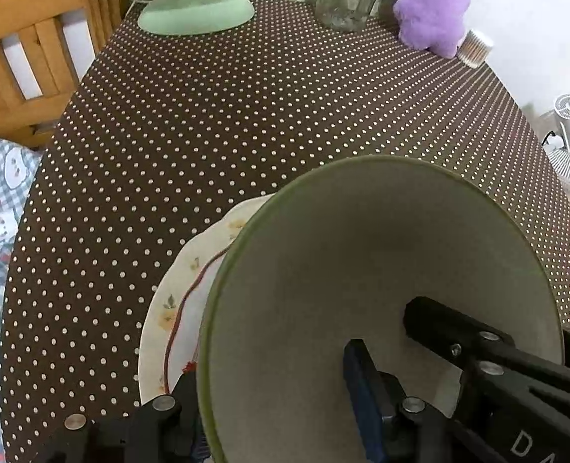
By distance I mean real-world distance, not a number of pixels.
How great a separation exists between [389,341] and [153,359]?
0.361 feet

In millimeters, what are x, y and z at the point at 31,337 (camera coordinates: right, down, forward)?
(-181, 69, 153)

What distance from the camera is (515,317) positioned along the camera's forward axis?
9.4 centimetres

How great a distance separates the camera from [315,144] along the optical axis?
267mm

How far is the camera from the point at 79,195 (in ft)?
0.682

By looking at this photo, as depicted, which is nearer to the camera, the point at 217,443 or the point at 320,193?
the point at 217,443

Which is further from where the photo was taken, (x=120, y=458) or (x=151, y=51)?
(x=151, y=51)

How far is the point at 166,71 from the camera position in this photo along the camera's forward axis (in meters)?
0.291

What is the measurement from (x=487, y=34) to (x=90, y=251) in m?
0.791

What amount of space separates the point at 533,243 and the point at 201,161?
1.191ft

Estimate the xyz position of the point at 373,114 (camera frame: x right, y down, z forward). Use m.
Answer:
(0.094, -0.127, 0.305)

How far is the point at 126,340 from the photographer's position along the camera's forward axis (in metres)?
0.169

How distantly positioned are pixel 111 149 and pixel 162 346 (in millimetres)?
187

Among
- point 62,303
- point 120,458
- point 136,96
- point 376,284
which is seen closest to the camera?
point 120,458

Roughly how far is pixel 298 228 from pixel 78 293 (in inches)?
6.96

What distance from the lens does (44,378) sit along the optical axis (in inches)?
5.61

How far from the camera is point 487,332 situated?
0.084 meters

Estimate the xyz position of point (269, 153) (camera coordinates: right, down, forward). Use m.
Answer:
(-0.013, -0.066, 0.254)

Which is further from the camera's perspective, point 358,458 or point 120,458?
point 358,458

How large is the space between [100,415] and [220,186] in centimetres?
18.5

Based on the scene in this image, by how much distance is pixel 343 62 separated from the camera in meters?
0.349

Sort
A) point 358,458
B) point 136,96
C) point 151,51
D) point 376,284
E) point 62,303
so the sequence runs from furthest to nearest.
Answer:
point 151,51 > point 136,96 > point 62,303 > point 376,284 > point 358,458

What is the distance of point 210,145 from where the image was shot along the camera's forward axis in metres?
0.249
